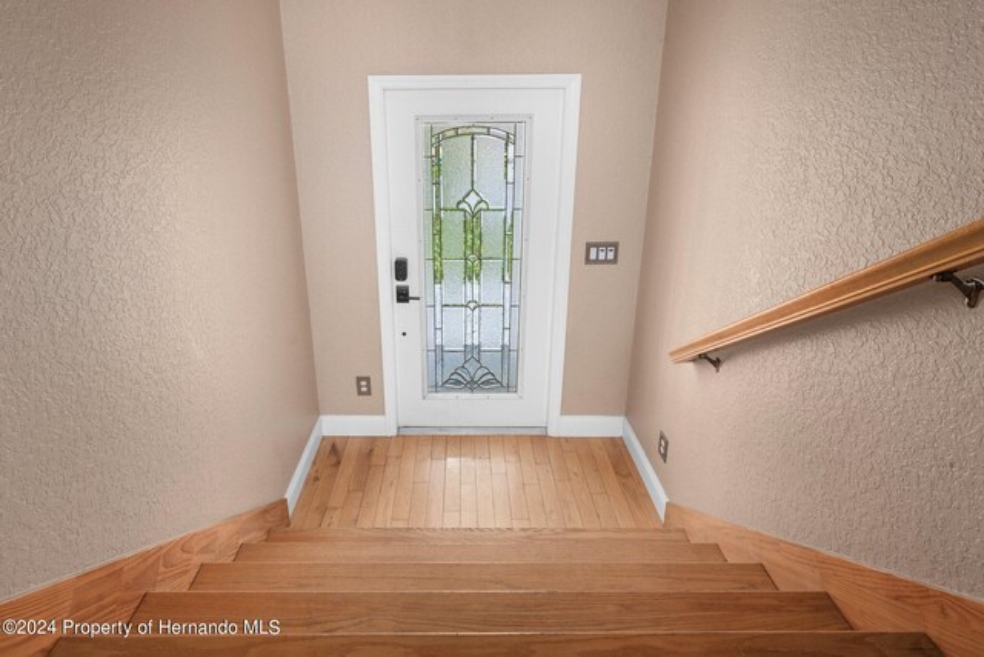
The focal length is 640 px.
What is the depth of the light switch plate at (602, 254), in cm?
350.2
